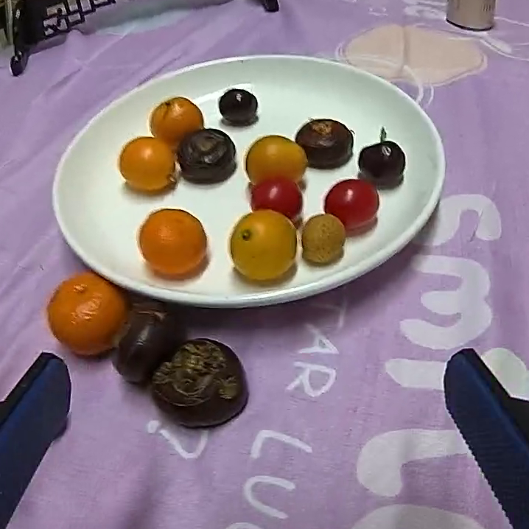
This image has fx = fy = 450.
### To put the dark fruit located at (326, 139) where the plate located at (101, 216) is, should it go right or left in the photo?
left

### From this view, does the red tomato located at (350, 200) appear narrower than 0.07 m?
yes

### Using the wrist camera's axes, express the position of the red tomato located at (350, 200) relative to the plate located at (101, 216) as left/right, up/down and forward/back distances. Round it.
right by 0.15 m, then up by 0.01 m, then back by 0.04 m

